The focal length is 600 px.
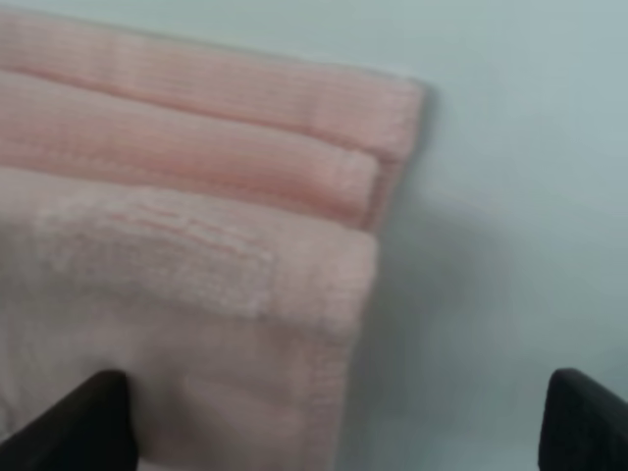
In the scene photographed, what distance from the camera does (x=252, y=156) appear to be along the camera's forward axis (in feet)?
0.401

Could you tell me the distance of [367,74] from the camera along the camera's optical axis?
0.118 metres

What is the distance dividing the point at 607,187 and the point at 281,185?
0.231ft

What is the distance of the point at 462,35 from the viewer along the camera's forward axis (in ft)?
0.390

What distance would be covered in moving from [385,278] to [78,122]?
0.073 metres

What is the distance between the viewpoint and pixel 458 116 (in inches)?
4.88

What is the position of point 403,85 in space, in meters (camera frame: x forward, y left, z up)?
(0.117, -0.017, 0.030)

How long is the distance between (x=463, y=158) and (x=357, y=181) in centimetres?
2.4

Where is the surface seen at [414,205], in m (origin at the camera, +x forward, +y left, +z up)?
(0.130, -0.021, 0.007)

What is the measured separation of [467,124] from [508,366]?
2.34 inches

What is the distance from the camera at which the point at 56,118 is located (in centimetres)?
12.2

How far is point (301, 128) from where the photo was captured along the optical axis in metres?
0.122

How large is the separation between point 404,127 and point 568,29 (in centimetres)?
3.7

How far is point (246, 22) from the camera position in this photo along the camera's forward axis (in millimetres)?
116

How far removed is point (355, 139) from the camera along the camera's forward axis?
122 mm

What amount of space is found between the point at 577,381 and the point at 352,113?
0.064m

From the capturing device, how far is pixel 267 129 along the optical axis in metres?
0.122

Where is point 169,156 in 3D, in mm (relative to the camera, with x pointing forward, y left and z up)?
(123, 30, 17)
